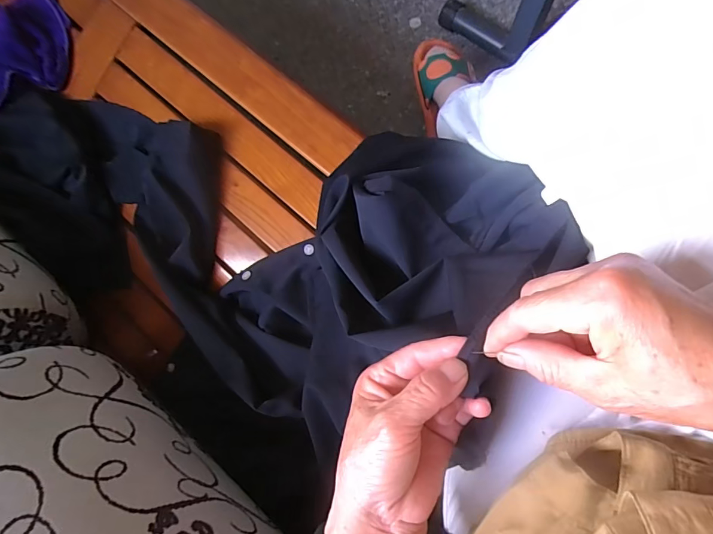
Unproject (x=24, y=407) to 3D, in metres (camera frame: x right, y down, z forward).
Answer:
(-0.274, 0.118, 0.348)

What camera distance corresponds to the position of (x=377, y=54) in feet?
2.911

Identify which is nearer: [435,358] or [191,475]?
[435,358]

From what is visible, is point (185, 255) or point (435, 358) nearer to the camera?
point (435, 358)

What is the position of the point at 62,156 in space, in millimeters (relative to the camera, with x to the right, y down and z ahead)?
(-378, -140, 567)

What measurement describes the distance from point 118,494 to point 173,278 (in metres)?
0.230

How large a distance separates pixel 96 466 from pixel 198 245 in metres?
0.256

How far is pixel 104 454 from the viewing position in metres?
0.351

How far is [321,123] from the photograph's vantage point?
497 millimetres

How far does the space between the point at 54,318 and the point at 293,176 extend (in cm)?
32.5

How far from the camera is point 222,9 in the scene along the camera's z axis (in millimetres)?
991

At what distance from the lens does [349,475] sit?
0.229 m

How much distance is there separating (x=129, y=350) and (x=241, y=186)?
28.6 cm

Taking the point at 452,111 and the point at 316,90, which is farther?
the point at 316,90

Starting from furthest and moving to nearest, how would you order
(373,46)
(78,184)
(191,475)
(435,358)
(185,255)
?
(373,46)
(78,184)
(185,255)
(191,475)
(435,358)

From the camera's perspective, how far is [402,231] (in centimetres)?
37.4

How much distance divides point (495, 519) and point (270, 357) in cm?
28.6

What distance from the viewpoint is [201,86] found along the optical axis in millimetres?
549

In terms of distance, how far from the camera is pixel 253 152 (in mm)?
512

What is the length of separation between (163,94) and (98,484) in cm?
45.7

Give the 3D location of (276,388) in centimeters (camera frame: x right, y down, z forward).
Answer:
(-8.4, 12.9, 44.0)

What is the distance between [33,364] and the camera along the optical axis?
39.4 centimetres

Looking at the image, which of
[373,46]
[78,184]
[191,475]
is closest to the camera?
[191,475]
